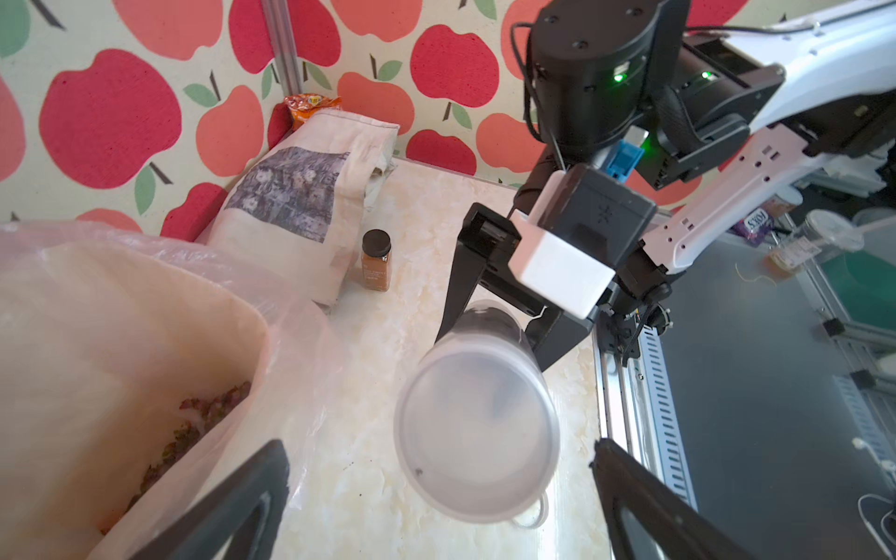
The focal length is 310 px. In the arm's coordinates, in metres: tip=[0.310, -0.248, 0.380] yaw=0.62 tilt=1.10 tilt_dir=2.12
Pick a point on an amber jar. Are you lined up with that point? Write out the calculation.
Amber jar: at (374, 243)
Spot straight below the gripper: (435, 460)
Offset right in the picture ≈ -0.067 m
Offset up in the picture ≈ 0.296 m
Picture right, in the arm's axes = (cos(yaw), sin(yaw)) = (cos(0.62), sin(0.62)) = (0.814, 0.581)
Picture up, in the arm's axes = (-sin(yaw), cos(yaw)) = (-0.581, 0.814)
Move = offset right × picture right + offset up × picture up = -0.067 × (0.814, 0.581) + 0.296 × (-0.581, 0.814) = (-0.227, 0.202) m
New position = tip + move = (0.310, -0.248) + (-0.227, 0.202) = (0.083, -0.046) m
Distance to move = √((-0.227)² + 0.202²) = 0.304 m
Lined up (within 0.02 m)? 0.304 ≥ 0.02, so no
